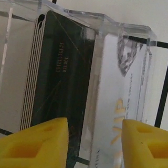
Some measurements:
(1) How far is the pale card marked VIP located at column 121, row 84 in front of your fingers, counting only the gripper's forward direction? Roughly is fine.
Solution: Around 3 centimetres.
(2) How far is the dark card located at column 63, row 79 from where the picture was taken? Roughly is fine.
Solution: Around 11 centimetres.
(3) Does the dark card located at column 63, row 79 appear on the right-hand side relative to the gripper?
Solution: No.
